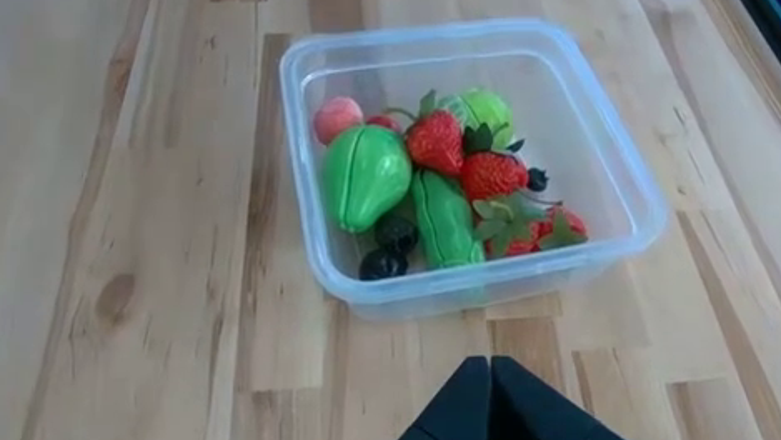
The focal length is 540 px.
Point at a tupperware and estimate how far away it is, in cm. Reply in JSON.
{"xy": [512, 57], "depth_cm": 33.7}
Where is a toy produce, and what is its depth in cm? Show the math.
Position in the image: (368, 162)
Opposite edges: (366, 125), (366, 229)
Apparent size = 229 - 125 = 104 px
Actual size: about 5.7 cm
Distance = focal length * actual size / apparent size = 540 * 5.7 / 104 = 29.6 cm
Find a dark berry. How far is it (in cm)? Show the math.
Position in the image: (383, 265)
Opposite edges: (362, 264), (407, 264)
Apparent size = 407 - 362 = 45 px
Actual size: about 2.5 cm
Distance = focal length * actual size / apparent size = 540 * 2.5 / 45 = 30.0 cm
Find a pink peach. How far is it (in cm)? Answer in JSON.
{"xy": [338, 115], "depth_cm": 31.1}
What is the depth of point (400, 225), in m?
0.311
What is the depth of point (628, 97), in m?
0.403
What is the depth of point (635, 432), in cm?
27.7
